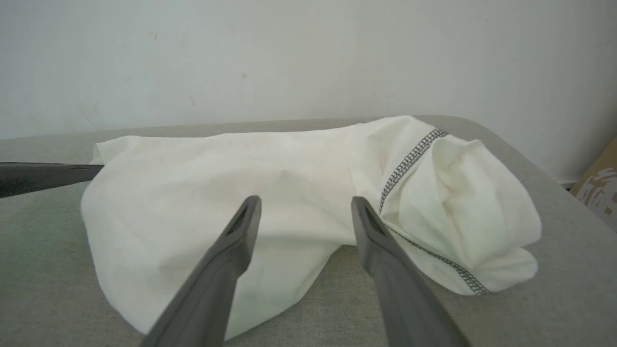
Q1. Quick one: the point at 246,68 or the point at 550,173, which is farther out from the camera?
a) the point at 246,68 b) the point at 550,173
A1. b

Q2. What's the camera's distance to the pale wall near 309,58?
a) 44.8 cm b) 22.5 cm
A2. a

Q3. Work out how far the point at 42,57 is from the pale wall near 309,58.
a) 53.0 cm b) 194.5 cm c) 81.7 cm d) 126.1 cm
A3. a

Q4. Given 10 cm, is the point at 312,137 nearer the camera than that?
a) Yes b) No
A4. b

Q5. How far from the point at 550,173 is the point at 246,68?
a) 26.9 cm b) 47.3 cm c) 145.8 cm d) 83.0 cm
A5. d

Q6. What's farther from the viewpoint: the point at 499,297 or the point at 61,133?
a) the point at 499,297 b) the point at 61,133
A6. b

Q7. How far is the point at 42,57 from where the picture was taken?
a) 44.5 cm b) 23.4 cm c) 84.5 cm d) 12.3 cm
A7. a

Q8. What's the length of the vector from the point at 61,133 to the point at 499,297?
a) 122.0 cm b) 84.5 cm c) 40.5 cm d) 58.5 cm
A8. b

